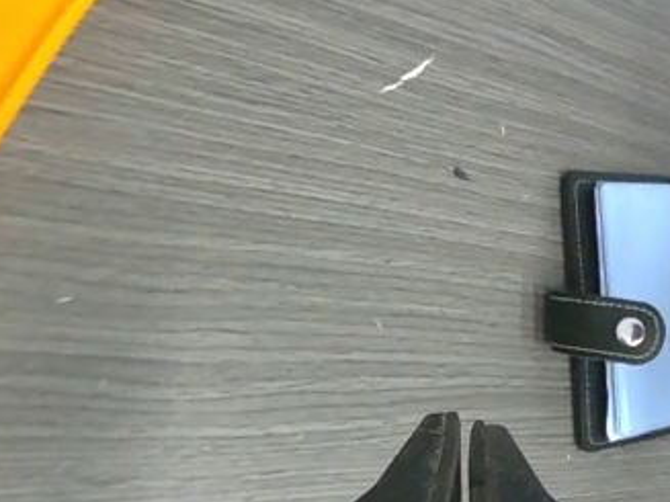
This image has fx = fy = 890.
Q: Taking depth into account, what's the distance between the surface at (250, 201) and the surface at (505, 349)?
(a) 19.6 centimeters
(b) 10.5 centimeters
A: b
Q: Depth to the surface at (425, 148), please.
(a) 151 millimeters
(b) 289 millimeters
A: b
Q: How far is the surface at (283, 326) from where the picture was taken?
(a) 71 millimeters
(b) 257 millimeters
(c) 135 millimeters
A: b
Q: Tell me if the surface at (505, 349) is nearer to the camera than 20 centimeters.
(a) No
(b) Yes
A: a
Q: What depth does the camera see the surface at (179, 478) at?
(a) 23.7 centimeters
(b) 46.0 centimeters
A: a
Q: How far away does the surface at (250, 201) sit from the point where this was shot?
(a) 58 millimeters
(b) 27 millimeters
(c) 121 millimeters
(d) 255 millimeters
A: d
